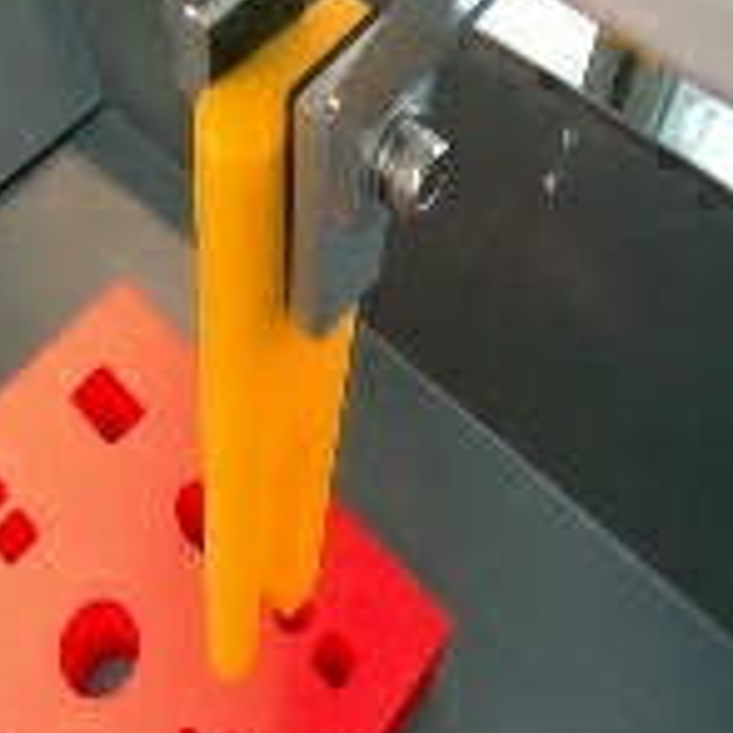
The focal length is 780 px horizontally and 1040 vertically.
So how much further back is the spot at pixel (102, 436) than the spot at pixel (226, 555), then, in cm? 21.8
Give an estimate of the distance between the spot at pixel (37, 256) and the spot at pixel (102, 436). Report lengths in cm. 13.7
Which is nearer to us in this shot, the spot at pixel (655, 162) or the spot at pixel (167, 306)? spot at pixel (655, 162)
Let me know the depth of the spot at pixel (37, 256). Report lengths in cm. 49.2
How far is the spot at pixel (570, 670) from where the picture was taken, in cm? 40.7
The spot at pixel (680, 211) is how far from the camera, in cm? 37.6
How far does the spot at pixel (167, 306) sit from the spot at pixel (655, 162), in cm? 28.0
